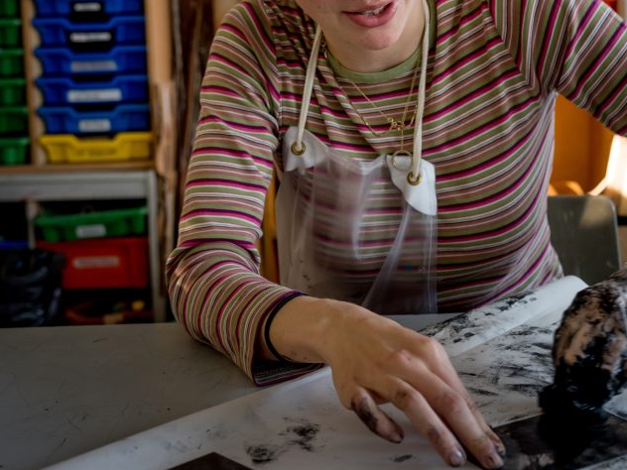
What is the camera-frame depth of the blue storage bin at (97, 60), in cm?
266.8
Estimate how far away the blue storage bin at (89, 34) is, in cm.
265.4
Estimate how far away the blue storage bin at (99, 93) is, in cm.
268.2
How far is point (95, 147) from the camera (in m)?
2.697
